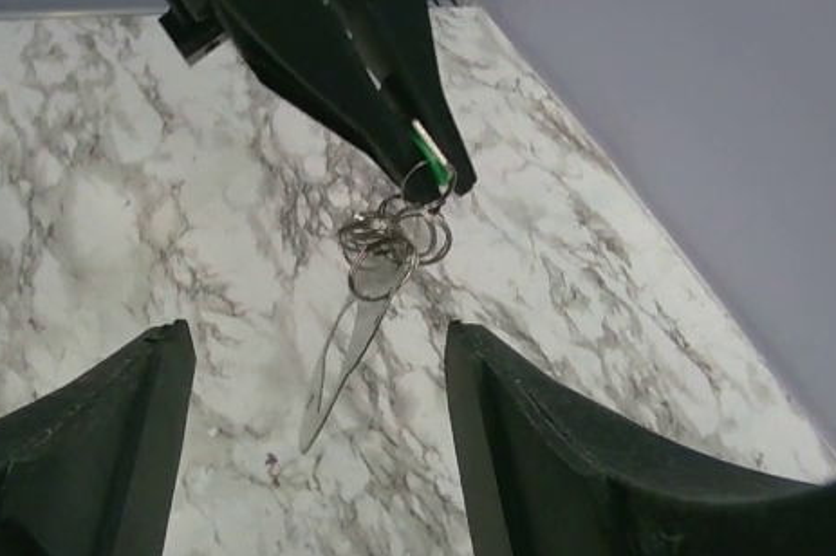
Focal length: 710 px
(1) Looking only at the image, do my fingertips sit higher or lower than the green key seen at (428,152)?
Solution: Lower.
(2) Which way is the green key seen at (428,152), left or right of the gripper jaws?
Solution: Right.
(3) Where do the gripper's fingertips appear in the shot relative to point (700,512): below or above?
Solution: Above.
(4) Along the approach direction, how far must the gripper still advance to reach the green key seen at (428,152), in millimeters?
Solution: 80 millimeters.
